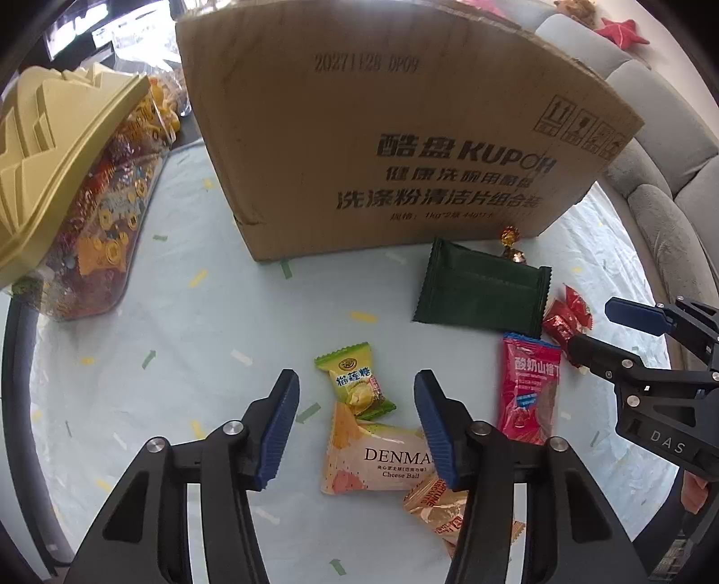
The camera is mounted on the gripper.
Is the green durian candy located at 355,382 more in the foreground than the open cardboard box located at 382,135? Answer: nope
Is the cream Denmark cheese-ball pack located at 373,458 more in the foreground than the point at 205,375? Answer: yep
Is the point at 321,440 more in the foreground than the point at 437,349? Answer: yep
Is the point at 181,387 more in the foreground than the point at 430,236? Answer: yep
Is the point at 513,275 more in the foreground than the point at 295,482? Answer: nope
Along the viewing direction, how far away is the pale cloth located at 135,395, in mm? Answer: The pale cloth located at 135,395 sits about 129 mm away.
